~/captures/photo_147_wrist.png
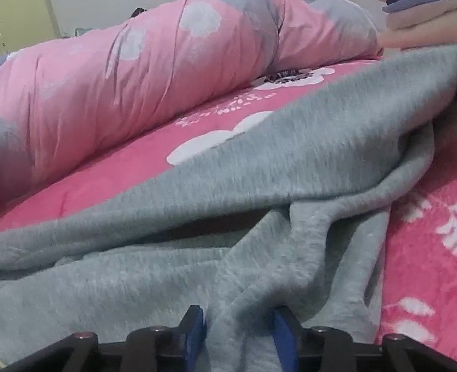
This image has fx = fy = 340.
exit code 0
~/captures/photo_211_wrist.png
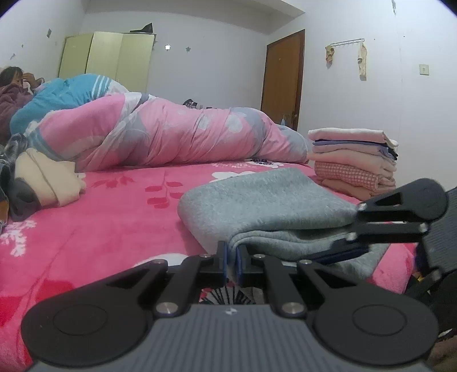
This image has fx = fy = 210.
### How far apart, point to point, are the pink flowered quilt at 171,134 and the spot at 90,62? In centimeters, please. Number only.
184.9

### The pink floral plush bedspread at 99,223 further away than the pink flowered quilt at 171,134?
no

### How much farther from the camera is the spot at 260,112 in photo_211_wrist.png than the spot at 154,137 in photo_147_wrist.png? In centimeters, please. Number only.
47.6

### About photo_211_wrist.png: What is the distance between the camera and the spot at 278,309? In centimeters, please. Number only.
6.2

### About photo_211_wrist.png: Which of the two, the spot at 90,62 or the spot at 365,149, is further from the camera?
spot at 90,62

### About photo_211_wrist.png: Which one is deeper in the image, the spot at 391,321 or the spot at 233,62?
spot at 233,62

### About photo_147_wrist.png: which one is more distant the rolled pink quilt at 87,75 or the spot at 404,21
rolled pink quilt at 87,75

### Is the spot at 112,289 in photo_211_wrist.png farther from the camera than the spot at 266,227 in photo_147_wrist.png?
no

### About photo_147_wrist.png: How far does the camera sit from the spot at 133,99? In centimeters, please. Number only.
57.2

